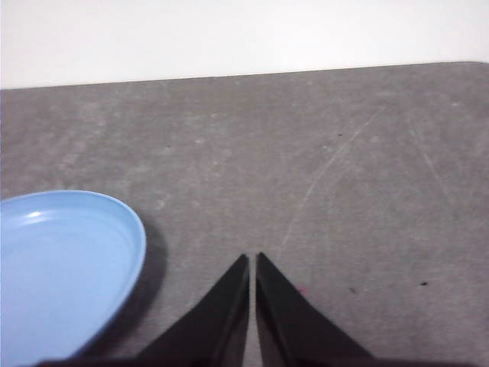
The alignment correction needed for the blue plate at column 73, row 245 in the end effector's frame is 15.2 centimetres to the left and 8.5 centimetres down.
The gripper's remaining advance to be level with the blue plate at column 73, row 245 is 15.3 centimetres.
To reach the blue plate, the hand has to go left.
